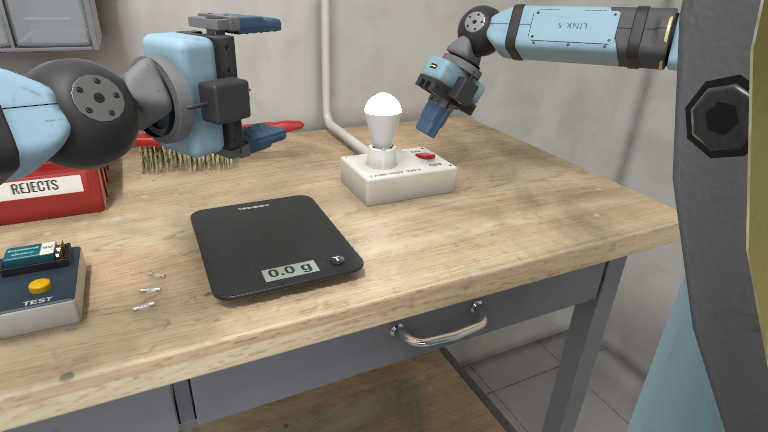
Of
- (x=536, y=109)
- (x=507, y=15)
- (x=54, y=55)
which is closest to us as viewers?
(x=507, y=15)

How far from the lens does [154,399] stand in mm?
526

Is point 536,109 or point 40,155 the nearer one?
point 40,155

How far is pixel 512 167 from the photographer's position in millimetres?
920

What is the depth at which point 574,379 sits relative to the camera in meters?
0.92

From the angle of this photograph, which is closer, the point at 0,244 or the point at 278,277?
the point at 278,277

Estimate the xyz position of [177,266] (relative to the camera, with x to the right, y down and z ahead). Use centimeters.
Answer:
(-24.2, 5.9, 57.5)

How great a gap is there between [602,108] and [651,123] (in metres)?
0.18

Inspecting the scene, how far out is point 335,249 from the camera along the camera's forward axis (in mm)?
589

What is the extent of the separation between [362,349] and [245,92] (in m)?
0.37

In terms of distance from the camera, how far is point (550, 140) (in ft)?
4.64

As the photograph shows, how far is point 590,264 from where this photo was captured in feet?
2.23

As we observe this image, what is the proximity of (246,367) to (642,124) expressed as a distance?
143.4 centimetres

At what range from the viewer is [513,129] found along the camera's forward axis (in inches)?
52.61

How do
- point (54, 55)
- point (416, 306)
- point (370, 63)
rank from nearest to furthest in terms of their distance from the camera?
point (416, 306) < point (54, 55) < point (370, 63)

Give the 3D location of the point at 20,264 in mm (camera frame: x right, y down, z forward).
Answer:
(-366, 49, 493)

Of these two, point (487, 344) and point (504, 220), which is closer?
point (504, 220)

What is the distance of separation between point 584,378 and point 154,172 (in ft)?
2.84

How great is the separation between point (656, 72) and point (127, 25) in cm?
139.5

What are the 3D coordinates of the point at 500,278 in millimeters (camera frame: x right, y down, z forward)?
(144, 77, 608)

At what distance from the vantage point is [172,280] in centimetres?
54.9

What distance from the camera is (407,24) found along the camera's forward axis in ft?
3.53

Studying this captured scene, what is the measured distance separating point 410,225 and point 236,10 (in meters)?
0.55
